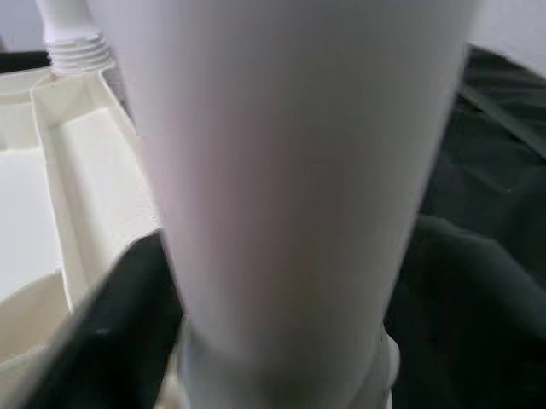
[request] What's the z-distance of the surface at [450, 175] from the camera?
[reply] Estimated at 209 millimeters.
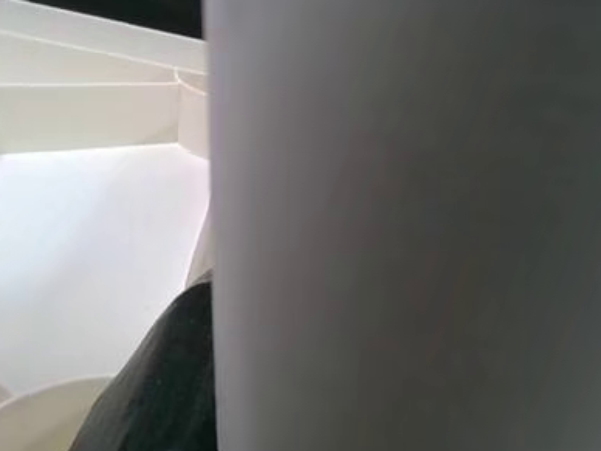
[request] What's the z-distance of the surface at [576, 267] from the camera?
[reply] Estimated at 47 millimeters.
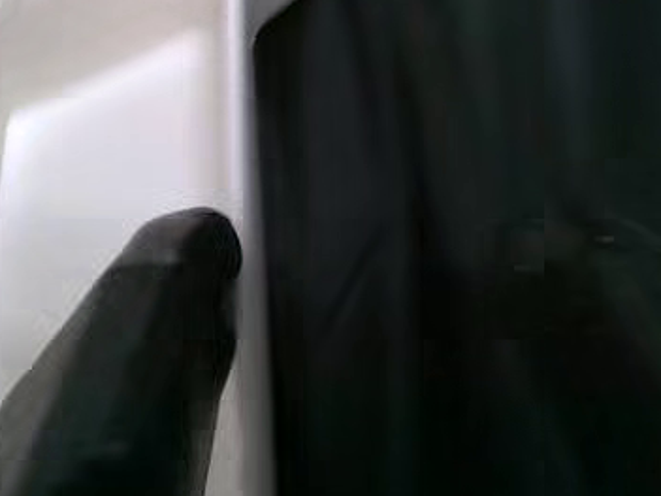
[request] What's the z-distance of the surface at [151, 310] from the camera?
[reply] Estimated at 72 millimeters.
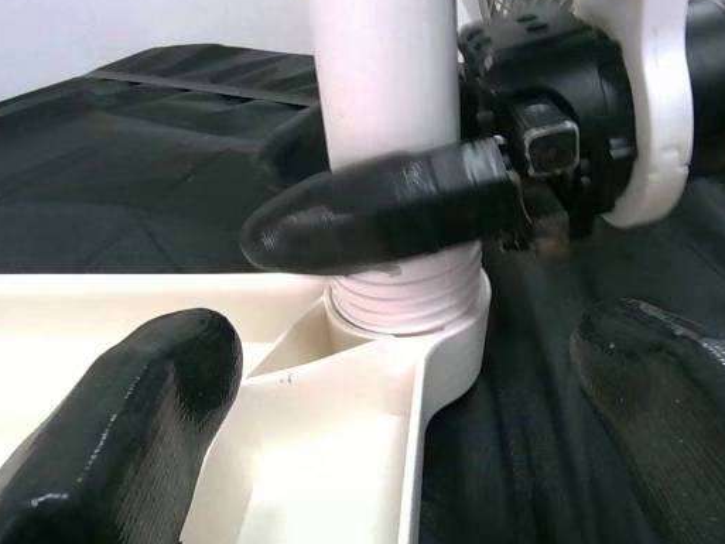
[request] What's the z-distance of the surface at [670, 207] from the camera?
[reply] Estimated at 147 millimeters.
